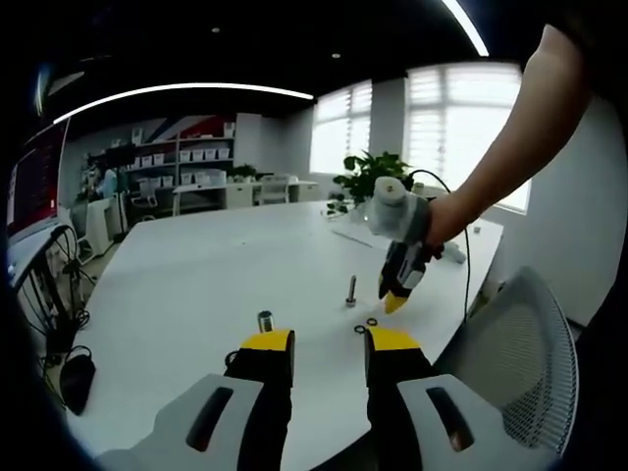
- closest to lens, the small stud at (350, 295) or the bigger bolt at (264, 320): The bigger bolt
- depth excess of the spot at (202, 158) over the spot at (436, 93): 2.25 meters
- distance camera to the spot at (206, 181): 2.85 meters
- the spot at (451, 296) distance from viewpoint: 0.39 meters
- estimated 3D distance, the small stud at (350, 295) to the bigger bolt at (264, 320): 0.18 meters
- closer to viewer the spot at (485, 272) vs the spot at (393, 89): The spot at (485, 272)
